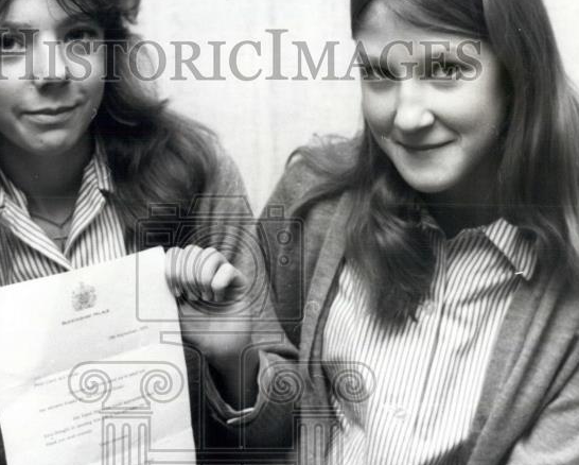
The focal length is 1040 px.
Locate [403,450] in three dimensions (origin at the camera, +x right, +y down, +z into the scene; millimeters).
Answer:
(95, 183, 874)

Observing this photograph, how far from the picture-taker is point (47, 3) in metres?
0.84

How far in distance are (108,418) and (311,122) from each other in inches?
12.1

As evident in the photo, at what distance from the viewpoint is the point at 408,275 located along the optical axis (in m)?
0.89

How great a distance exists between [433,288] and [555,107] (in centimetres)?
18

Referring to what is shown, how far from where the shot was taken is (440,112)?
2.81 feet

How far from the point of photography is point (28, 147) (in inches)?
34.1

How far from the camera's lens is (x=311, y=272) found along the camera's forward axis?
0.90 metres

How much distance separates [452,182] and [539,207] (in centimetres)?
8

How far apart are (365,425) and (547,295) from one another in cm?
18

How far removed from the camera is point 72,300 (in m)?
0.86

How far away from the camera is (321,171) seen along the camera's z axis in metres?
0.91

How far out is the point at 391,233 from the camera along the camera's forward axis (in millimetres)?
884

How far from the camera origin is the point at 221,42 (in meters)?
0.90

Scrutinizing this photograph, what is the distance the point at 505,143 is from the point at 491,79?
0.18ft

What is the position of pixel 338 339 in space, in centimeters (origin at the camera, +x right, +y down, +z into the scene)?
(4, 9, 89)

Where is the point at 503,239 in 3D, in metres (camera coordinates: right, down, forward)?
(0.18, 0.01, 0.88)

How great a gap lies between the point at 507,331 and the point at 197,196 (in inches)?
11.1
